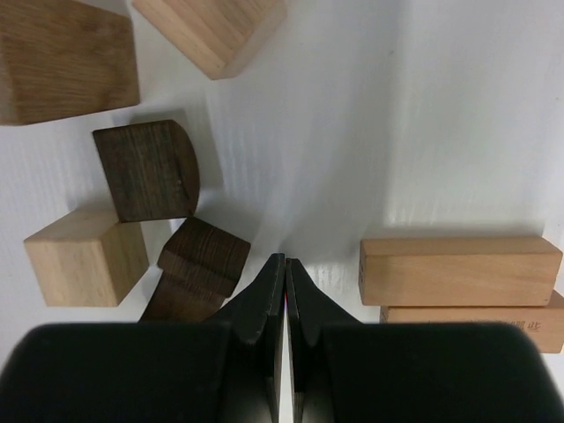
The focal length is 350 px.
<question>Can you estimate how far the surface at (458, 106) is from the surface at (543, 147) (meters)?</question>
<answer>The distance is about 0.037 meters.</answer>
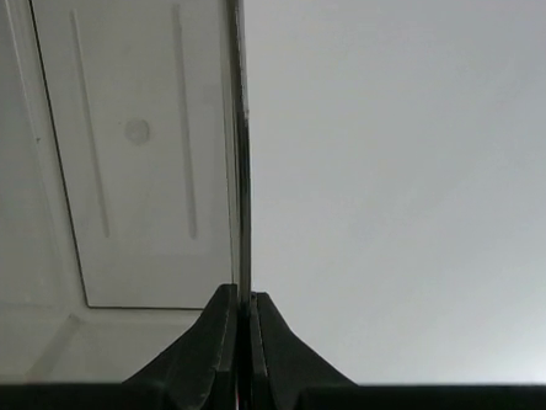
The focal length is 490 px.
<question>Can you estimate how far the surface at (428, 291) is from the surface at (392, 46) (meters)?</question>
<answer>The distance is about 0.350 meters.</answer>
